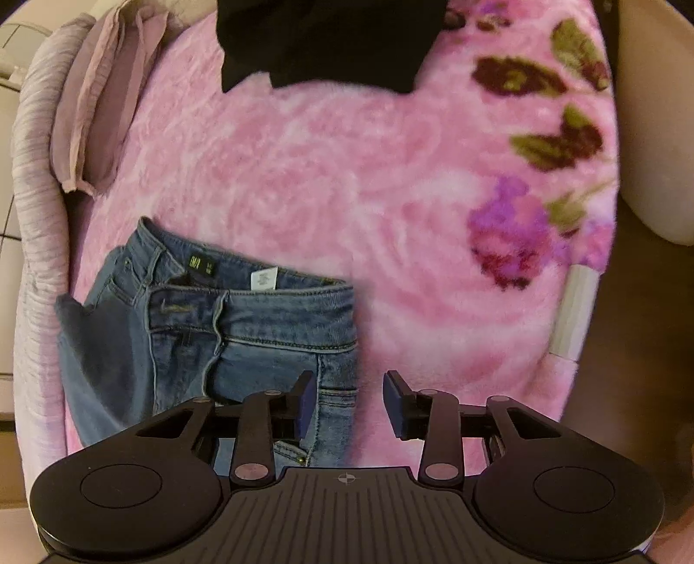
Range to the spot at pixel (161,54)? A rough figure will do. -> 0.48 m
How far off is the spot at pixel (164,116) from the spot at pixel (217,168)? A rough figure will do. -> 0.26 m
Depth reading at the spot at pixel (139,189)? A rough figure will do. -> 0.40 m
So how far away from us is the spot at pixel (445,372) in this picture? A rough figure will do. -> 0.16 m
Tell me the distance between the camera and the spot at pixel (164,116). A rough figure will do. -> 0.41 m
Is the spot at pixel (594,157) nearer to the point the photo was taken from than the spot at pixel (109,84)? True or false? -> true
